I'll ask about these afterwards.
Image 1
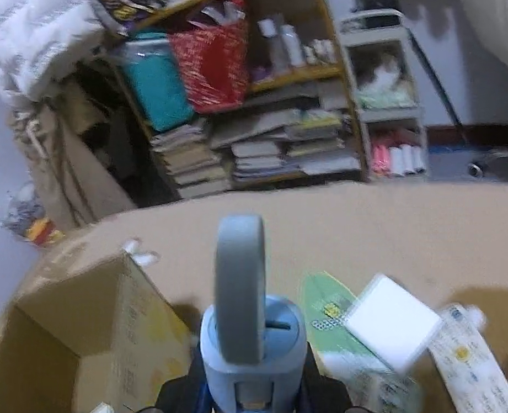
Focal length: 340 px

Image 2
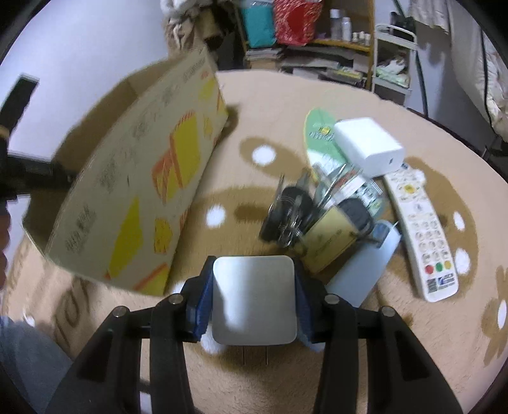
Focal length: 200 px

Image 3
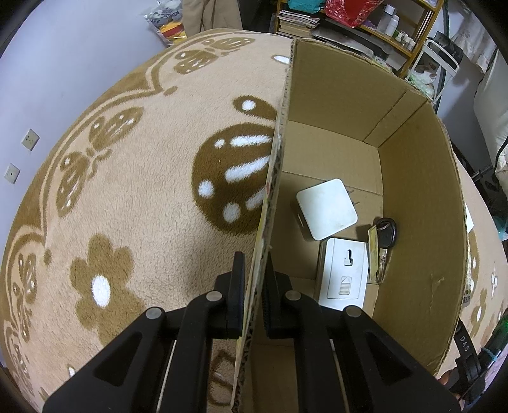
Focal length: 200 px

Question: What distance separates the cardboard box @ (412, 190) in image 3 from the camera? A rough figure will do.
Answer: about 14 centimeters

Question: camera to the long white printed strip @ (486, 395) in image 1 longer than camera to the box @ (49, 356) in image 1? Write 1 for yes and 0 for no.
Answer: 0

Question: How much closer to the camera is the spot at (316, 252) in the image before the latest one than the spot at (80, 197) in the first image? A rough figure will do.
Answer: 99 centimeters

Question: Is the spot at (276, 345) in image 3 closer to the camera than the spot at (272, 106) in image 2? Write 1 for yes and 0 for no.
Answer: 1

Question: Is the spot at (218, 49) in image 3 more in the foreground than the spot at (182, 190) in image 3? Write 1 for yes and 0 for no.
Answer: 0

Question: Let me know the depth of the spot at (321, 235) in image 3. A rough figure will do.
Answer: about 15 centimeters

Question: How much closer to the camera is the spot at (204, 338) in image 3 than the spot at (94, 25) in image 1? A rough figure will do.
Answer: 64 centimeters

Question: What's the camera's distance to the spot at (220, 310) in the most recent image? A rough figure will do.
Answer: about 7 centimeters

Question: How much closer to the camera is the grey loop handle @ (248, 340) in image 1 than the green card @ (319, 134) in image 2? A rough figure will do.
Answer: 13 centimeters

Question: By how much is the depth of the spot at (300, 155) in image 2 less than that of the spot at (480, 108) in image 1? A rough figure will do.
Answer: 84 centimeters

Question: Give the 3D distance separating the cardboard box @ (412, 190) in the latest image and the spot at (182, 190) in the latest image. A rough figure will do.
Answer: about 22 centimeters

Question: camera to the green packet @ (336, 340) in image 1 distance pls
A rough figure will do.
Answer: about 25 centimeters

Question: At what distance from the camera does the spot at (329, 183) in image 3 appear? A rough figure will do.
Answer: about 16 centimeters

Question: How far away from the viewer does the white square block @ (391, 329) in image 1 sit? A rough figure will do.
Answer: about 21 centimeters

